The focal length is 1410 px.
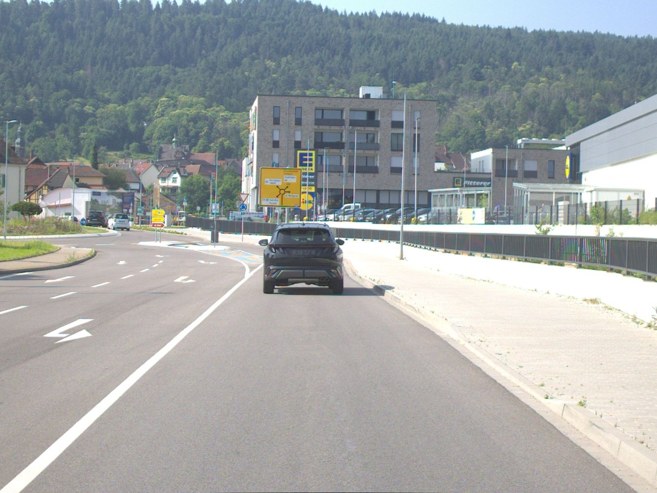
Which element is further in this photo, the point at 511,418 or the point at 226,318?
the point at 226,318

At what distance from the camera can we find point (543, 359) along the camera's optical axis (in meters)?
16.6

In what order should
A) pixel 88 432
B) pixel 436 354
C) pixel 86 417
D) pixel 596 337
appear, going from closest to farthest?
pixel 88 432, pixel 86 417, pixel 436 354, pixel 596 337

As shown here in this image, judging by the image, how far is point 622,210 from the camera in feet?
236

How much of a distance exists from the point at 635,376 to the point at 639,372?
37 cm

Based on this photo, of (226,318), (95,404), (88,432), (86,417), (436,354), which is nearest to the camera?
(88,432)

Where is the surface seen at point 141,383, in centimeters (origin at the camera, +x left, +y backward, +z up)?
(185, -1398, -135)

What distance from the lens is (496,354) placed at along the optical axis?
17.4 metres

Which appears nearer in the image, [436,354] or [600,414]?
[600,414]

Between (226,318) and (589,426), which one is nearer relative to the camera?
(589,426)

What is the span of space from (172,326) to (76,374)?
7.43 meters

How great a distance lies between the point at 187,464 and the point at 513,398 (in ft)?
15.4

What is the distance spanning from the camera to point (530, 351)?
58.8ft

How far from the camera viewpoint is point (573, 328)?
21.3 m

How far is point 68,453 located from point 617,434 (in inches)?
153

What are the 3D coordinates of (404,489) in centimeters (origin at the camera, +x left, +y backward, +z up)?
(-46, -848, -145)

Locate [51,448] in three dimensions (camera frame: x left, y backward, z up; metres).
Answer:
(1.92, -9.76, -1.39)

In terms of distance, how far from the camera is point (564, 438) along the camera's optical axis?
1055 centimetres

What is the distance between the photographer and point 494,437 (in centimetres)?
1064

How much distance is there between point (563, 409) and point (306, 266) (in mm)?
19707

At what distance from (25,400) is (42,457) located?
312 cm

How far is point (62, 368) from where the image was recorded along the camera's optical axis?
15.4 m

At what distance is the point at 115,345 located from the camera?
18480 millimetres
